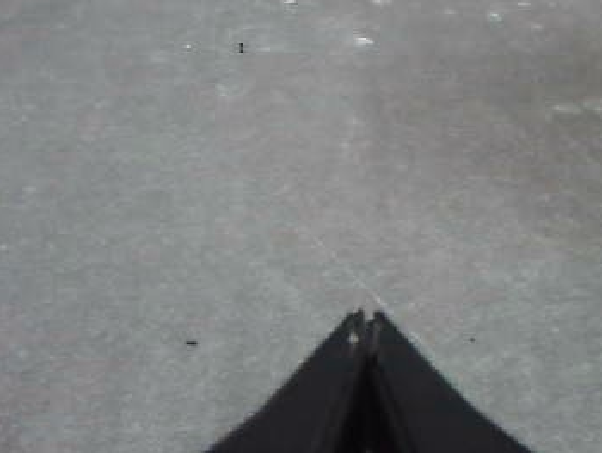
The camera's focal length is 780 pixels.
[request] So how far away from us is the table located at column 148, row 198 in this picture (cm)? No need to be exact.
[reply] Depth: 36cm.
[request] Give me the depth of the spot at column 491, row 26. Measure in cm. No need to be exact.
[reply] Roughly 51cm.
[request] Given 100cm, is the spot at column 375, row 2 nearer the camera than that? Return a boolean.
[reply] true
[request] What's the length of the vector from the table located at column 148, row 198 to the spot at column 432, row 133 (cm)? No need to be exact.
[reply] Approximately 15cm.
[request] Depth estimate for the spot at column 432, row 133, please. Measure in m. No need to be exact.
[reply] Somewhere near 0.40m.
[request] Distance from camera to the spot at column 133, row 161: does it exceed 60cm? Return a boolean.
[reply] false
